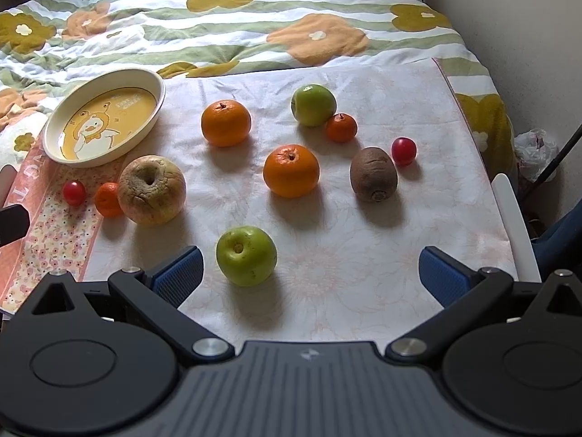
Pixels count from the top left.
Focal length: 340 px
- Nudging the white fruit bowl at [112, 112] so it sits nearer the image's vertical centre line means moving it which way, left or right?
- Right.
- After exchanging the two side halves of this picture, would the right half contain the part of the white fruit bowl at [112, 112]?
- Yes.
